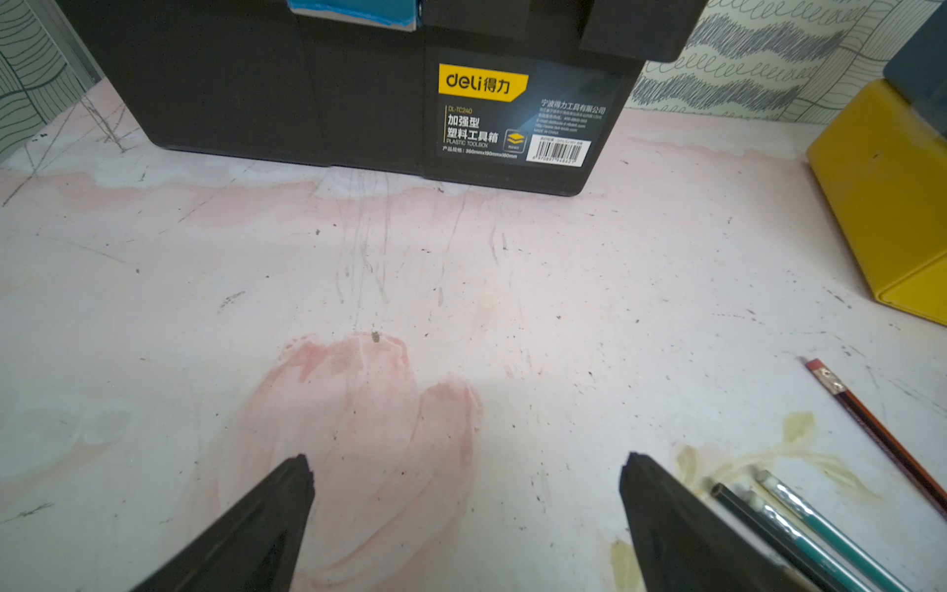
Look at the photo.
Q1. Does the end effector need a leftward or rightward shift to align with the teal pencil at [853, 549]?
A. right
B. left
A1. A

Q2. gripper to the red-and-black pencil at [850, 405]: go left or go right?
A. left
B. right
A2. B

Q3. 13 cm forward along the gripper axis — would that still leave it short of the red-and-black pencil at [850, 405]?
A. Yes
B. No
A3. B

